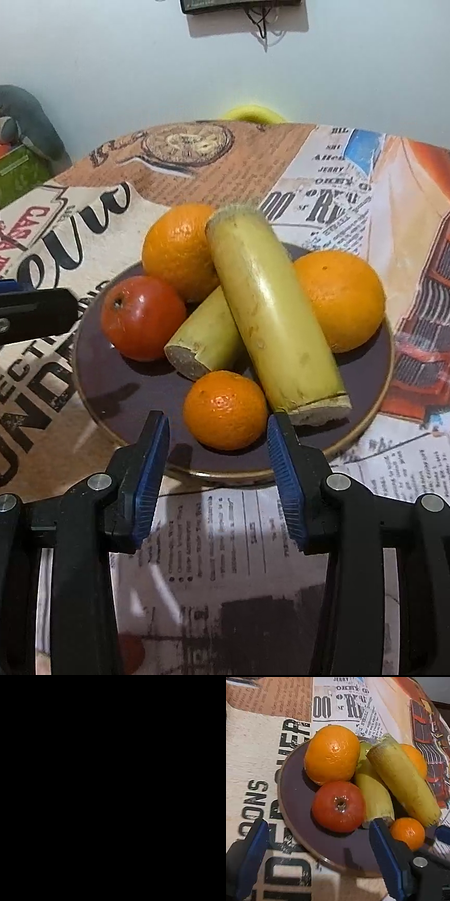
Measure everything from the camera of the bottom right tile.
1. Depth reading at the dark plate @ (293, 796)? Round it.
20 cm
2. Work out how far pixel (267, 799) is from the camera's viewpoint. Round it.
20 cm
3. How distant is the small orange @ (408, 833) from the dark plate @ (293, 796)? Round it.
12 cm
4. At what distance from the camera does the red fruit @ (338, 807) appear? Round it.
17 cm
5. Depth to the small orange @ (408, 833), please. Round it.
18 cm
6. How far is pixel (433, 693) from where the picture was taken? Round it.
163 cm
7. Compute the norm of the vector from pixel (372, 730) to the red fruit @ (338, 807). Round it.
19 cm
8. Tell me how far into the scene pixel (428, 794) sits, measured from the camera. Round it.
19 cm
